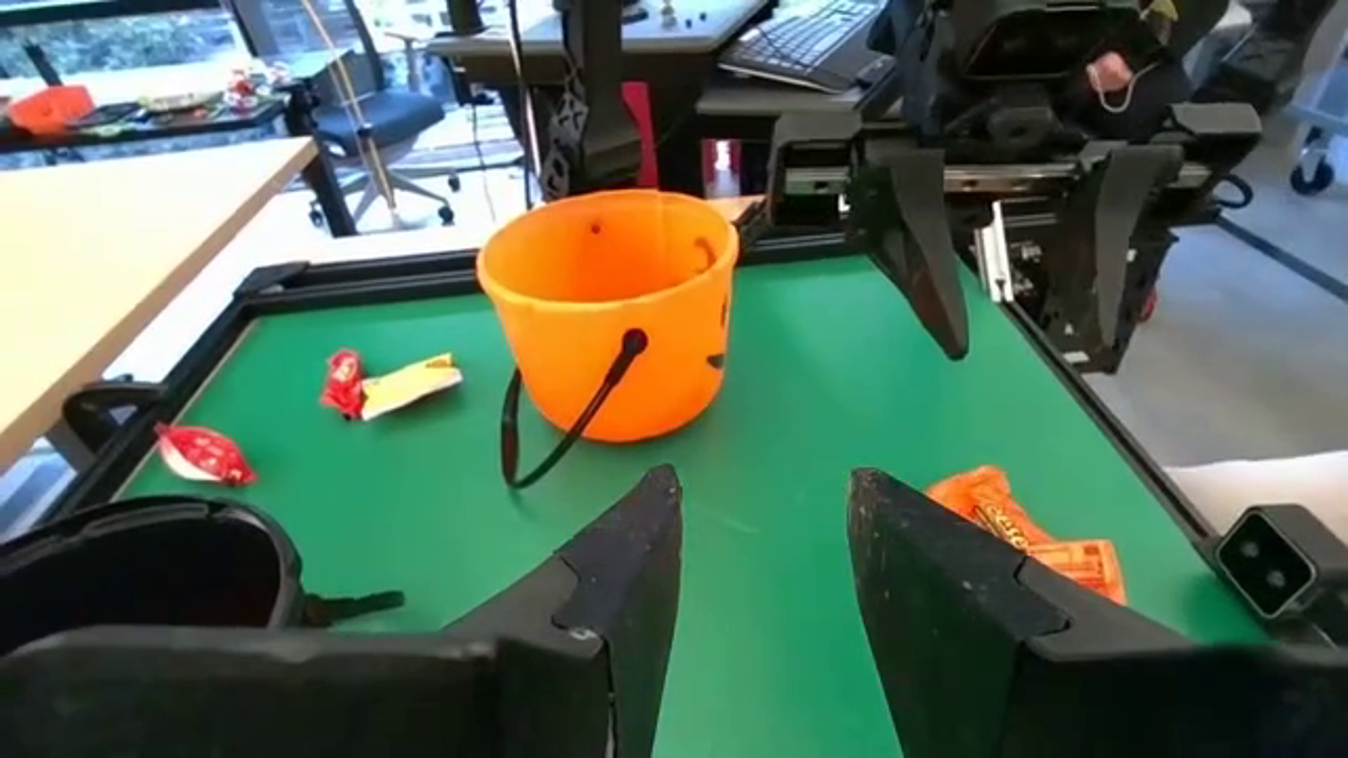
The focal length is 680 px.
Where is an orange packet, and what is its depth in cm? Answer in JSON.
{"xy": [1083, 559], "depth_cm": 36.1}
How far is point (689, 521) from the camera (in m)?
0.442
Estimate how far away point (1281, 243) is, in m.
2.267
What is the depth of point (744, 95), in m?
0.952
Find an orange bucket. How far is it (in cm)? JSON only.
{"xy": [605, 270], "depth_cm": 56.2}
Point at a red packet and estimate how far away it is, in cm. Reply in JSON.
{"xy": [203, 455], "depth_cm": 50.1}
